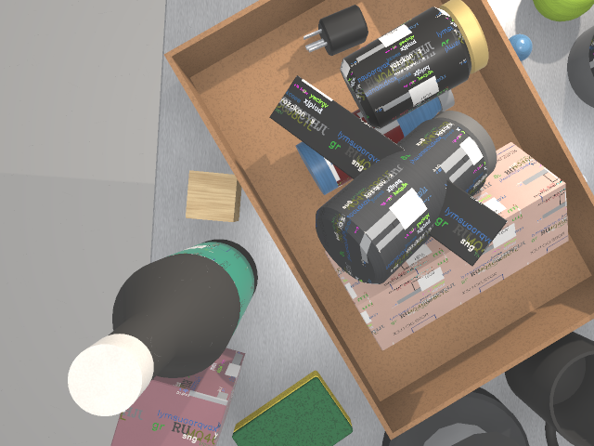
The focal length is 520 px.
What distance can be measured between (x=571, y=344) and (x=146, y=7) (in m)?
1.365

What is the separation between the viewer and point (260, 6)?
1.429 feet

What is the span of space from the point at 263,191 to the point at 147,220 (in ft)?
3.319

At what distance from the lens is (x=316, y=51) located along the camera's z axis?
50.8 cm

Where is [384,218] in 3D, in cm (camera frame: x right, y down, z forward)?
(6.1, -0.3, 36.0)

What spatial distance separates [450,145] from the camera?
1.274ft

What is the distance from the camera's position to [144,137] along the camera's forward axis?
1443mm

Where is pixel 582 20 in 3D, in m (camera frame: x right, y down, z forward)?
(0.287, -0.203, 0.507)

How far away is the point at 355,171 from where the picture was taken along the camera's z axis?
0.405 meters

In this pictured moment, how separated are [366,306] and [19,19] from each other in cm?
142.8

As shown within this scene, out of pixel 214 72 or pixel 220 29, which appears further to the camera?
pixel 214 72

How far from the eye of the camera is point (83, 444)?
1.475 m

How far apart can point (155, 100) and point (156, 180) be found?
0.999 m

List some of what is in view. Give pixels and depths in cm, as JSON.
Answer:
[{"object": "box", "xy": [182, 407], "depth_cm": 39.6}, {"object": "charger", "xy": [340, 31], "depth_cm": 47.0}, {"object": "ball", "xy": [522, 45], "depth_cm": 48.3}]

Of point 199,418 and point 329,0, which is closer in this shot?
point 199,418

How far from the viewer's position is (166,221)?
51.7 cm

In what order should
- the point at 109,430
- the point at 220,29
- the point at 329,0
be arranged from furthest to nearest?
the point at 109,430
the point at 329,0
the point at 220,29

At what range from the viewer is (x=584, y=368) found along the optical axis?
0.516 metres
